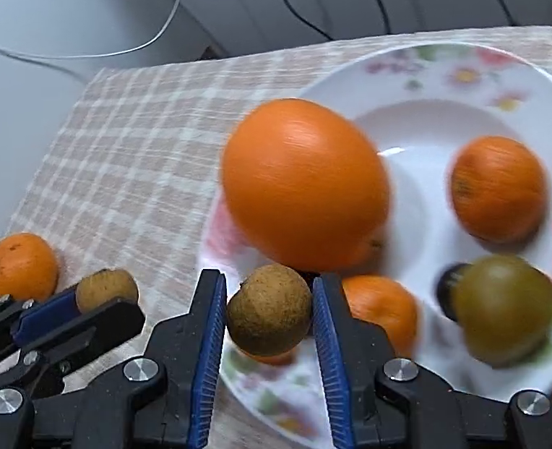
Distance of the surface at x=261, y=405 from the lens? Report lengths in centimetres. 15.7 cm
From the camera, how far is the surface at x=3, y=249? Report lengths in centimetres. 30.9 cm
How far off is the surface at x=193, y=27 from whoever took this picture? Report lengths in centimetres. 61.9 cm
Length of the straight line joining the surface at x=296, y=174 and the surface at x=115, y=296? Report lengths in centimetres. 9.3 cm
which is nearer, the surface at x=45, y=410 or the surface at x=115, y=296 the surface at x=45, y=410
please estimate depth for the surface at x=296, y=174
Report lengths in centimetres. 15.7 cm
